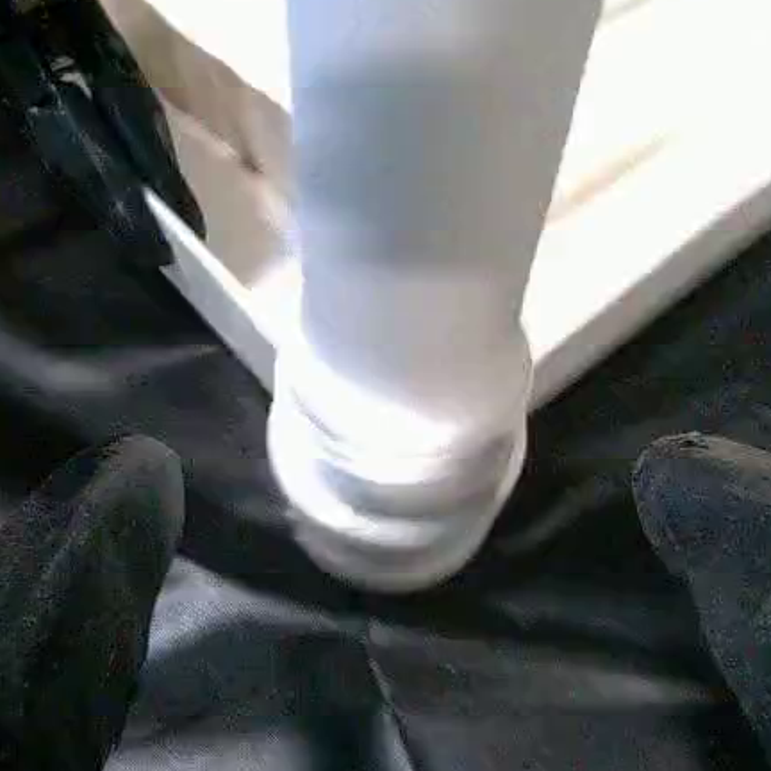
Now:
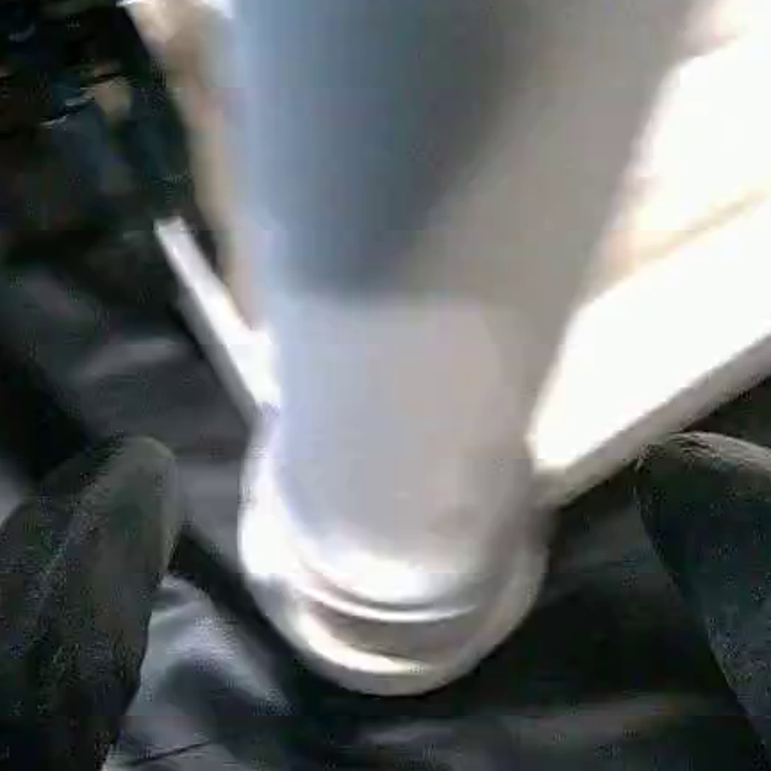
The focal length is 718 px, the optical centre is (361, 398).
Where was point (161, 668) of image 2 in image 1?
hidden
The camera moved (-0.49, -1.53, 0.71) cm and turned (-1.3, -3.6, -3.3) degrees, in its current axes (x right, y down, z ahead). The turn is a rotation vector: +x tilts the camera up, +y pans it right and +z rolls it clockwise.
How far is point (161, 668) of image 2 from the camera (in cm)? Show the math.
In image 1: hidden, so can't triangulate
Depth by eye ≈ 16.7 cm
